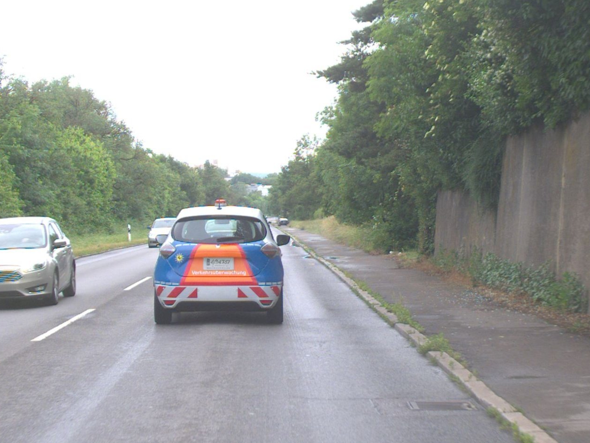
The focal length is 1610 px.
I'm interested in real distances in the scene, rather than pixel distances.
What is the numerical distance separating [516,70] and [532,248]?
2921 mm

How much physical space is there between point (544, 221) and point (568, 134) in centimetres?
217

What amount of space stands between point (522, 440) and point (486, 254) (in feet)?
62.1

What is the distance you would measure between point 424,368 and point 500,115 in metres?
10.7

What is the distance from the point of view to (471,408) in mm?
12430

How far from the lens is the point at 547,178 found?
78.7 feet

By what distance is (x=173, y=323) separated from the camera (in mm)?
20132

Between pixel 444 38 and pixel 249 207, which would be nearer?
pixel 249 207

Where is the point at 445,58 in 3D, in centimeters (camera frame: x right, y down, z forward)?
(265, -284, 2834)

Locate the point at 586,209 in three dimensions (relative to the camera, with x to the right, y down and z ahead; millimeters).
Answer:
(3755, -156, 20715)

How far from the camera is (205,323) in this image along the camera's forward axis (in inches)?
818

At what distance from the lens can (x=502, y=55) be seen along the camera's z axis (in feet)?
79.9

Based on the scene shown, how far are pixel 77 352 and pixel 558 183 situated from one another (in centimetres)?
901

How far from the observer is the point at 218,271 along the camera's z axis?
20.0m

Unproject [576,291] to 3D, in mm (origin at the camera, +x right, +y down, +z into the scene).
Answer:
(3570, 873, 20415)

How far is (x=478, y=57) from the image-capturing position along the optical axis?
1036 inches

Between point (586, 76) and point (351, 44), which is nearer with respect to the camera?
point (586, 76)

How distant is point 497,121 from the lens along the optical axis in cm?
2805

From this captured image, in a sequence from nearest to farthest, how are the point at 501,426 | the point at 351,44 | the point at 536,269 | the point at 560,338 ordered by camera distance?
1. the point at 501,426
2. the point at 560,338
3. the point at 536,269
4. the point at 351,44

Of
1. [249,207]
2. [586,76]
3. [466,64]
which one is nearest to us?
[586,76]

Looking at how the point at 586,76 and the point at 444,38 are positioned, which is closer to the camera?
the point at 586,76

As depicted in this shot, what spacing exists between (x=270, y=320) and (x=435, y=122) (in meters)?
9.92

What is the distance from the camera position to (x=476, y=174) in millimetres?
30902
